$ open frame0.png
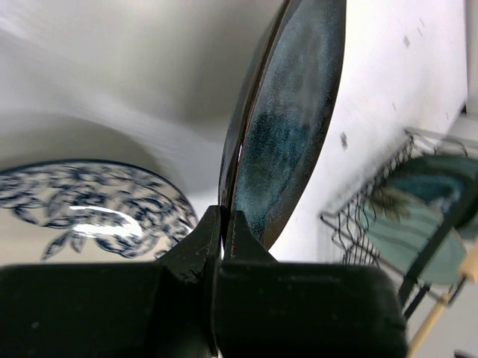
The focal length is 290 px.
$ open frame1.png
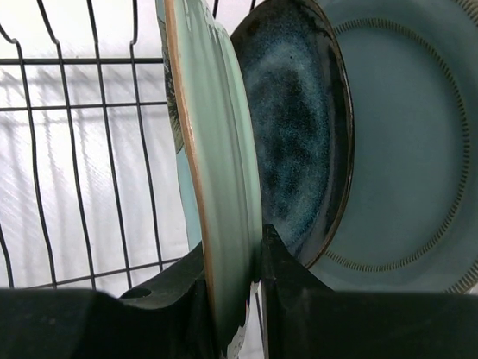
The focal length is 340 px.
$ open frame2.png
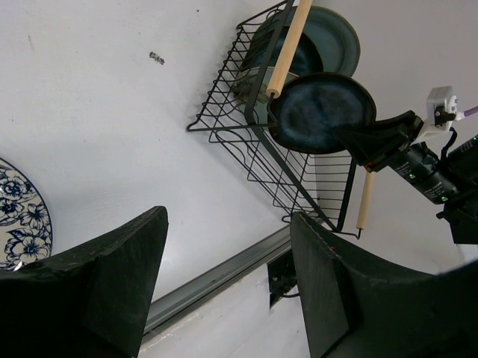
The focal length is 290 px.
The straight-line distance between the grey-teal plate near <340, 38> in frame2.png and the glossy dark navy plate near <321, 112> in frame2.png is 167 mm.
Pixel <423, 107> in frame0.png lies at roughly 583 mm from the camera.
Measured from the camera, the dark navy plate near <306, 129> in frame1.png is 215 mm away.
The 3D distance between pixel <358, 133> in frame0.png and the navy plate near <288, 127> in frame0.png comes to 278 mm.
